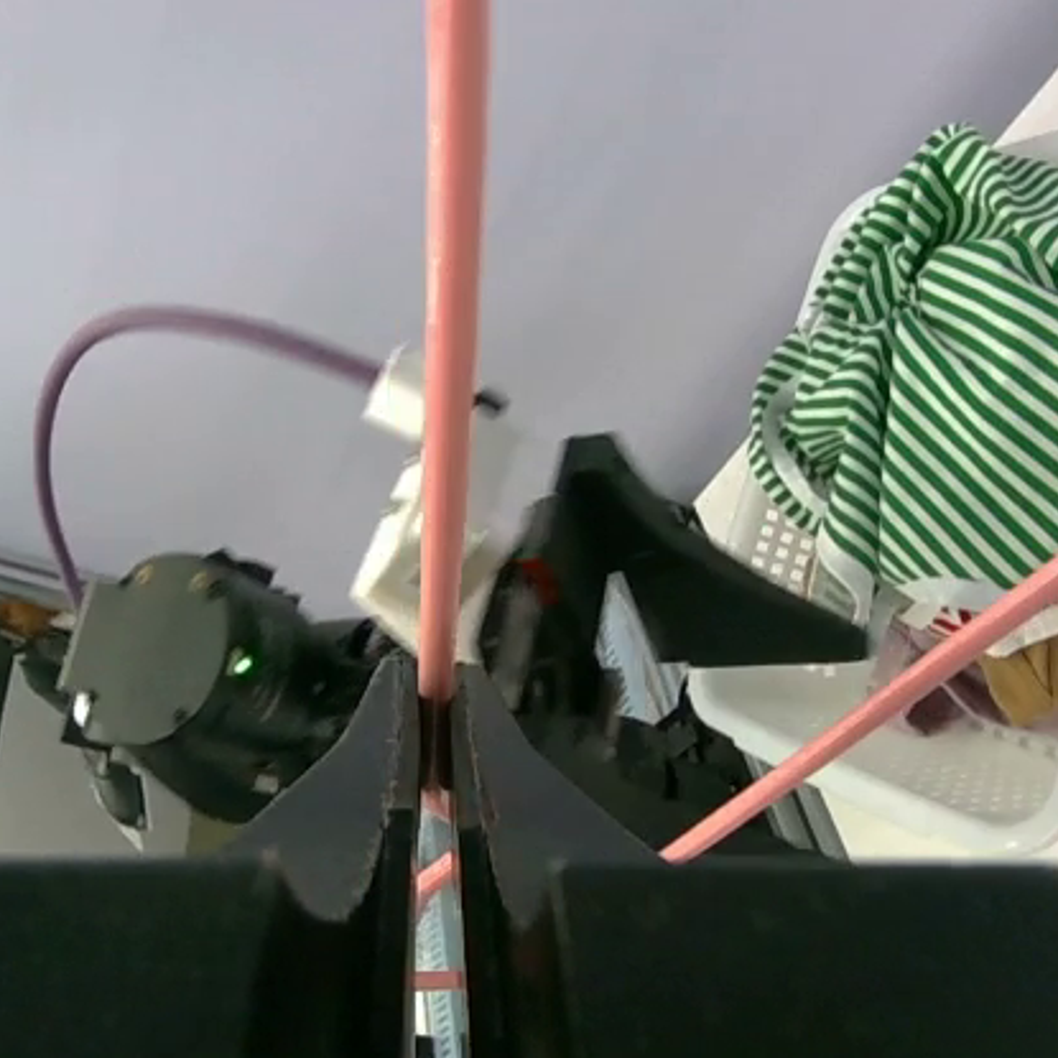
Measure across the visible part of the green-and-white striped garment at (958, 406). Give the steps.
Actual span ≈ 21.2 cm
Edge pixels: (891, 585), (1050, 166)
Span in the image = √((1050 − 891)² + (585 − 166)²) = 448 px
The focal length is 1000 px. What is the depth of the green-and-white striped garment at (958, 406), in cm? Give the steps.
Distance = focal length × actual span ÷ span in the image = 1000 × 21.2 ÷ 448 = 47.3 cm
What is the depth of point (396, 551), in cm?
25.9
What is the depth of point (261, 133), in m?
0.662
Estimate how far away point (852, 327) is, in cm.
52.9
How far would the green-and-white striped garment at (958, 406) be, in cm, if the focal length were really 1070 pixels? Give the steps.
Distance = focal length × actual span ÷ span in the image = 1070 × 21.2 ÷ 448 = 50.6 cm
